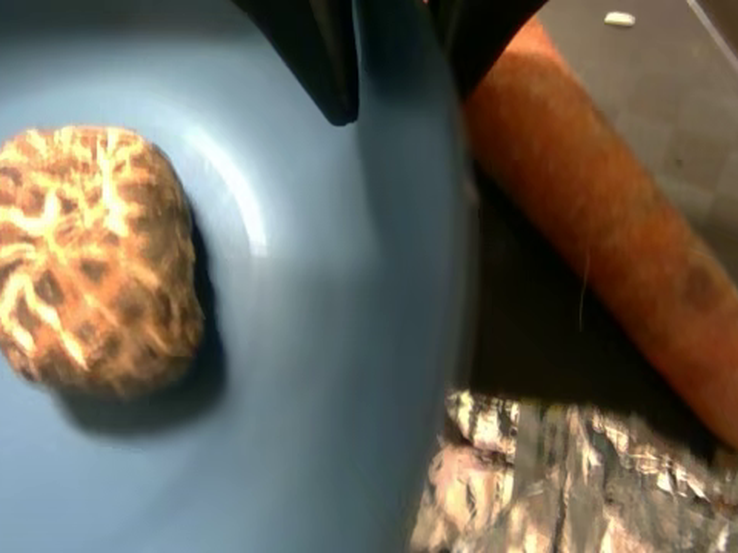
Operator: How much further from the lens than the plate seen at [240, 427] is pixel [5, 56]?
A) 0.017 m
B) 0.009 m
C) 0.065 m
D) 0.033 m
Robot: D
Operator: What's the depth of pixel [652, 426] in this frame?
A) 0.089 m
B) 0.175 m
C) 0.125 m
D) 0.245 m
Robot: A
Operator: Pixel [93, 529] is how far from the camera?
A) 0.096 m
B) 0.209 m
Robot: A
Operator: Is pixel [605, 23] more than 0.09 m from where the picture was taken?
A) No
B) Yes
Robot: B
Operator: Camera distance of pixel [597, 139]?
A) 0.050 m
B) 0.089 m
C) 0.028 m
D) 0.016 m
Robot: B
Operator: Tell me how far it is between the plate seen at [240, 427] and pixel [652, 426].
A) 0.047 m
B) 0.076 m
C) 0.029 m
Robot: B
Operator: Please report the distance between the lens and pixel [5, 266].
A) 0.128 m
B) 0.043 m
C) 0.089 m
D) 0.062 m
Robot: C
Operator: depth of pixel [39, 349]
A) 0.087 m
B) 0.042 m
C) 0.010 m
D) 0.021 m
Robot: A
